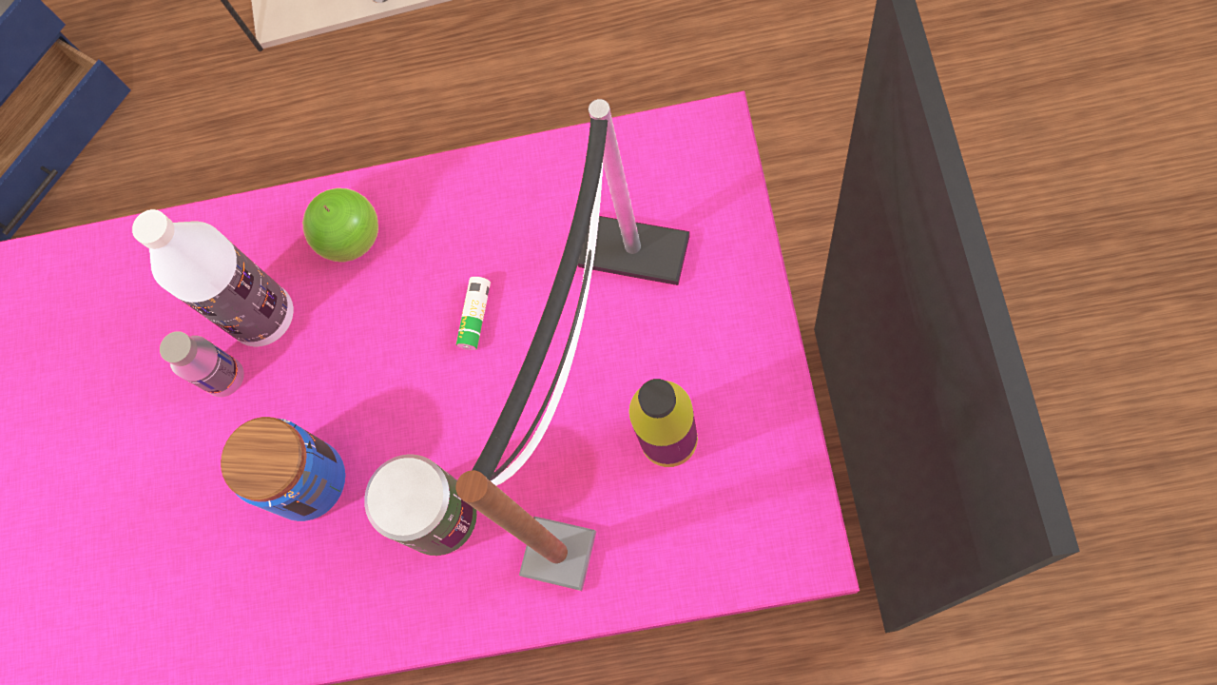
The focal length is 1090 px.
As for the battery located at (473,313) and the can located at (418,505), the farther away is the battery.
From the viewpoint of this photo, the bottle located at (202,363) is 102.1 centimetres away.
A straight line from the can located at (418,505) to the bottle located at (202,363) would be 27.0 centimetres long.
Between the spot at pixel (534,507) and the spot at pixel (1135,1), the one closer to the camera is the spot at pixel (534,507).
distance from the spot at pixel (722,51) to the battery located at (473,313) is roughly 126.8 centimetres
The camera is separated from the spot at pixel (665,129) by 112.4 centimetres.
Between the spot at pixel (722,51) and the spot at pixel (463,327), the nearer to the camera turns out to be the spot at pixel (463,327).
